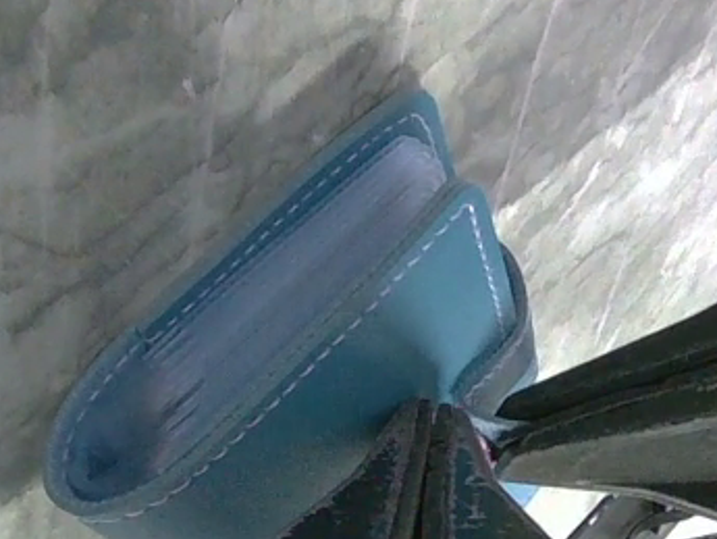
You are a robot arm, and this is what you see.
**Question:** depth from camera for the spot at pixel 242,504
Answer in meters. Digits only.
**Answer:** 0.125

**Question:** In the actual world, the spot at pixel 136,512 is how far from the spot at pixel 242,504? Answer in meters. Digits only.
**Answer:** 0.016

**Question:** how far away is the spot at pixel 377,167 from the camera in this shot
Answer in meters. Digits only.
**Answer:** 0.142

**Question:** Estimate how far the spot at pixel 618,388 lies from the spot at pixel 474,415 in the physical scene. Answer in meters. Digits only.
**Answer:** 0.025

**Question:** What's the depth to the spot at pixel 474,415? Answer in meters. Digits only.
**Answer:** 0.151

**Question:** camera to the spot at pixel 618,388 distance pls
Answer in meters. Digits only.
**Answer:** 0.144

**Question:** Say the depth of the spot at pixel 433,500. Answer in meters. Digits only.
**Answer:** 0.098

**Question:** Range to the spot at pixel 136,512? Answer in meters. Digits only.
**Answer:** 0.114

